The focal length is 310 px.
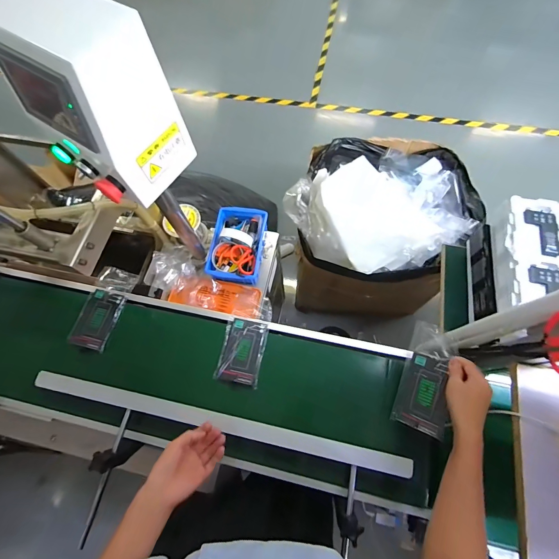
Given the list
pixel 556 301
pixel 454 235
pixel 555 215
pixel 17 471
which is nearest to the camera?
pixel 556 301

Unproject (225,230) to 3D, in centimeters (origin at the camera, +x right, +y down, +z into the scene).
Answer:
(-13.9, -12.6, 80.1)

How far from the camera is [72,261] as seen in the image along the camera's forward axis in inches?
22.37

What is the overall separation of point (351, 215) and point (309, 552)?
88.6 cm

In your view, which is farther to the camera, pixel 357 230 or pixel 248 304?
pixel 357 230

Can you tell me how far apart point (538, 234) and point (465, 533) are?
0.534m

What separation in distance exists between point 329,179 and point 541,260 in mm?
622

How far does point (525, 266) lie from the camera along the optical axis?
0.580 metres

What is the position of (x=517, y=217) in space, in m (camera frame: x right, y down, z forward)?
(0.471, -0.123, 0.612)

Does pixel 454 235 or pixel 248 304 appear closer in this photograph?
pixel 248 304

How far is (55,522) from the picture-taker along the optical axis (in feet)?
4.506

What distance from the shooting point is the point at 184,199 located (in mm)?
1094

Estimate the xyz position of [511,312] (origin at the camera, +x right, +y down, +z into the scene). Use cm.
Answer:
(35.9, 5.2, 48.0)

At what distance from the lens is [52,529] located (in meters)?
1.366

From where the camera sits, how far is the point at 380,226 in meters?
1.038

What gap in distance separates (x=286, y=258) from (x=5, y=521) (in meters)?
1.579

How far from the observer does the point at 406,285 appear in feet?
4.393

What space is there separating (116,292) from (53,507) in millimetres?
1315

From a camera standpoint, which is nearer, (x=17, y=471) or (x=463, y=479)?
(x=463, y=479)

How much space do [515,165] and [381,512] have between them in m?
2.263

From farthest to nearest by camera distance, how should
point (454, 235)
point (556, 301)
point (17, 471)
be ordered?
point (17, 471)
point (454, 235)
point (556, 301)

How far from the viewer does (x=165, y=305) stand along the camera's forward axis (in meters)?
0.751

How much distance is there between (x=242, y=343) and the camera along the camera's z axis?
0.678m
